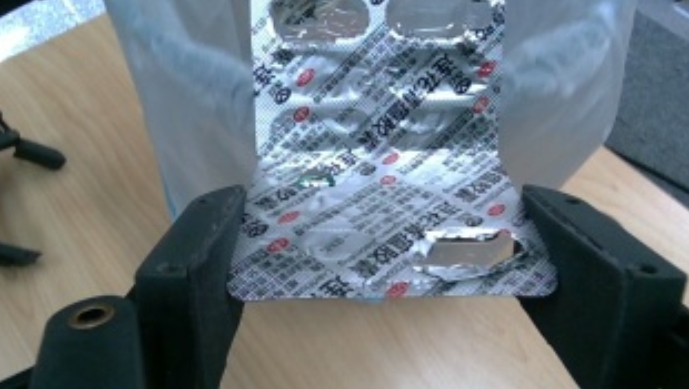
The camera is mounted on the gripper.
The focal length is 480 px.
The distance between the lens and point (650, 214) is 43 cm.
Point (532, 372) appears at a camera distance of 37 cm.
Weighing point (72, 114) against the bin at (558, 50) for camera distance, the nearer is the bin at (558, 50).
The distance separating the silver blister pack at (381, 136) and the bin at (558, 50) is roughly 10 cm.
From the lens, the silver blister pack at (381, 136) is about 10 cm away.
